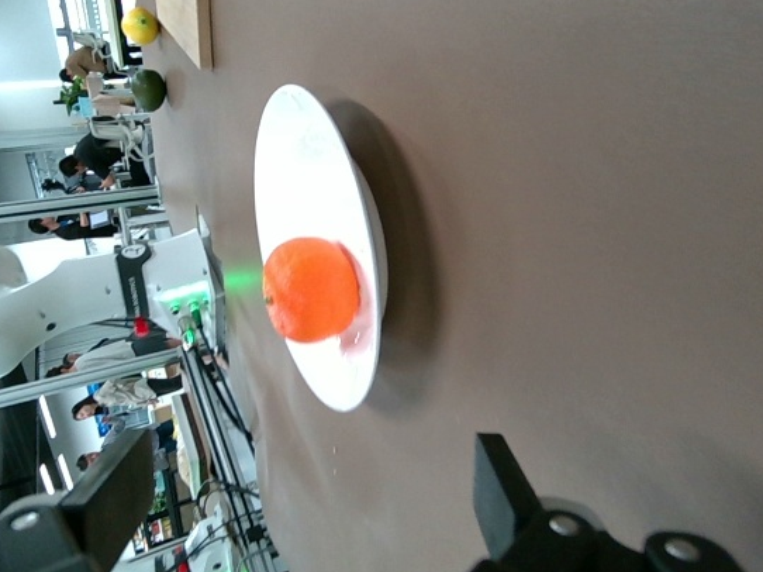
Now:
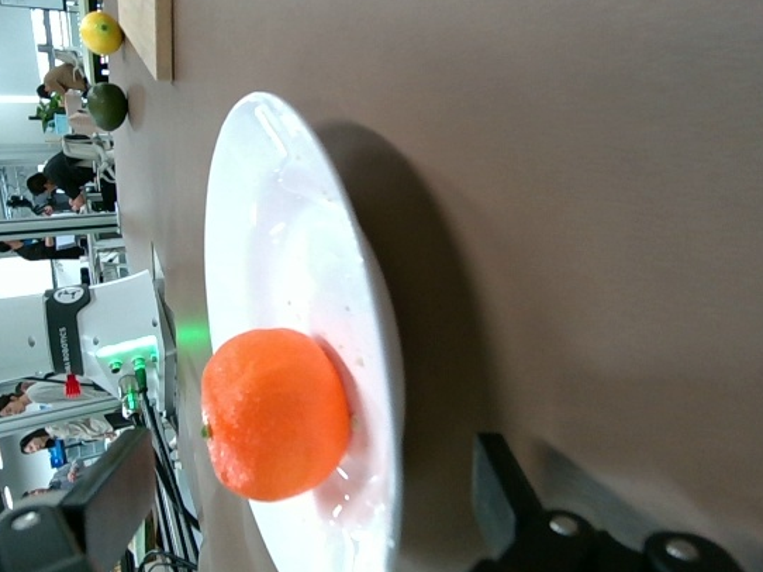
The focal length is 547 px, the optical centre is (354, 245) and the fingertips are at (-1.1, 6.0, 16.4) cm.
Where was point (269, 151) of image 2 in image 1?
[298, 122]
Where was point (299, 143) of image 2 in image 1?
[316, 114]
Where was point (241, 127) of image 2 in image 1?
[278, 107]
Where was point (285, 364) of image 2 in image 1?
[316, 254]
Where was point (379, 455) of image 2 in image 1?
[372, 313]
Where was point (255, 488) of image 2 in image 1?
[299, 333]
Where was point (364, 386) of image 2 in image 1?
[365, 266]
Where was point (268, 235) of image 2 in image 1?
[298, 180]
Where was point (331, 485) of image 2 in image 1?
[347, 335]
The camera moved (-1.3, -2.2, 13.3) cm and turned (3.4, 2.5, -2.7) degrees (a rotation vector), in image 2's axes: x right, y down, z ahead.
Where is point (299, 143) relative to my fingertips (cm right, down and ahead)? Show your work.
Same point in image 1: (316, 114)
Lens distortion: small
Corrected for the turn = (316, 114) rotated by (-3.4, -2.5, 2.7) degrees = (298, 145)
Disparity in y = 145 - 143 = 2 px, too small to triangulate
Estimated depth: about 19.6 cm
Right of the camera = (x - centre x) * depth / focal length = (299 - 354) * 19.6 / 547 = -2.0 cm
Down from the camera = (y - centre y) * depth / focal length = (143 - 245) * 19.6 / 547 = -3.7 cm
From the fingertips = (right, down, depth) - fingertips = (-2.0, -3.7, 19.6) - (-1.1, 6.0, 16.4) = (-0.9, -9.7, 3.2) cm
Between the fingers? no
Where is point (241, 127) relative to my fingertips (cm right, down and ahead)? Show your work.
Same point in image 1: (278, 107)
Lens distortion: small, but the shift is too small to rely on once the turn is undone
Estimated depth: about 23.6 cm
Right of the camera = (x - centre x) * depth / focal length = (241 - 354) * 23.6 / 547 = -4.9 cm
Down from the camera = (y - centre y) * depth / focal length = (127 - 245) * 23.6 / 547 = -5.1 cm
From the fingertips = (right, down, depth) - fingertips = (-4.9, -5.1, 23.6) - (-1.1, 6.0, 16.4) = (-3.8, -11.1, 7.2) cm
Between the fingers? no
